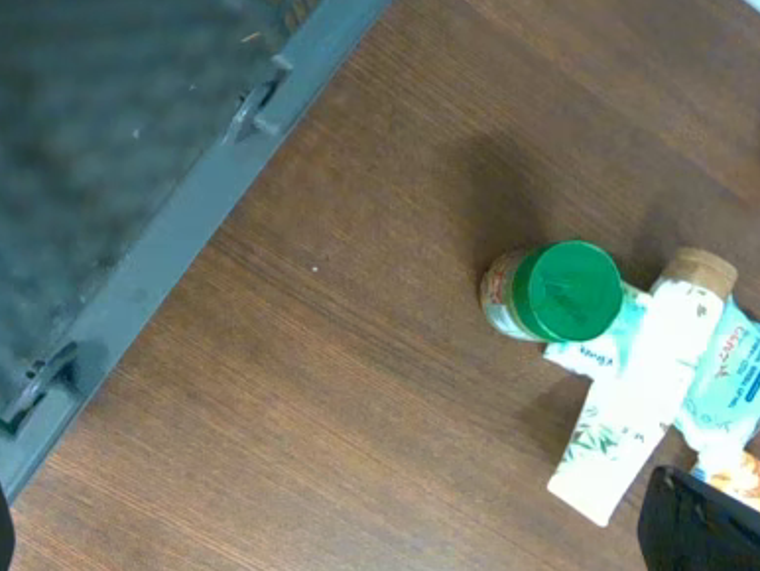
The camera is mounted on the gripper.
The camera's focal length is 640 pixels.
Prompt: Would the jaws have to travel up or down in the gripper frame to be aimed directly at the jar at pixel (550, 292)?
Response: down

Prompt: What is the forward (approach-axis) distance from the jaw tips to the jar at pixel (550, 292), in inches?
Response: 11.4

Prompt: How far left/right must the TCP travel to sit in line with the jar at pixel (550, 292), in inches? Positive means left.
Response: -5.5

